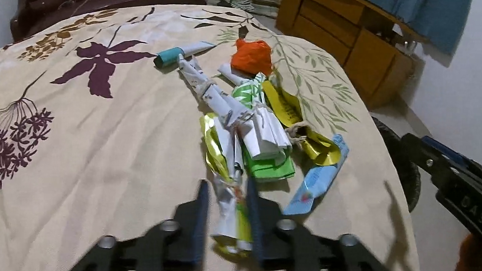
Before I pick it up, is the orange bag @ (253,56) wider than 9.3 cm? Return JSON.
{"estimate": false}

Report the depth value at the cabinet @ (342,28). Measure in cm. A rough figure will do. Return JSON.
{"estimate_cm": 122}

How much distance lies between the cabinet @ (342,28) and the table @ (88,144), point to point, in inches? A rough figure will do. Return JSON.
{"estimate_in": 65}

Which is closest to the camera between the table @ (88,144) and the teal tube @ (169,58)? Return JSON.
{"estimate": "table"}

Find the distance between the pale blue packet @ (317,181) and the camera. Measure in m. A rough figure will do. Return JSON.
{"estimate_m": 0.13}

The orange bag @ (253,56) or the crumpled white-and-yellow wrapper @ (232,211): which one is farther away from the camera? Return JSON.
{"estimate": "orange bag"}

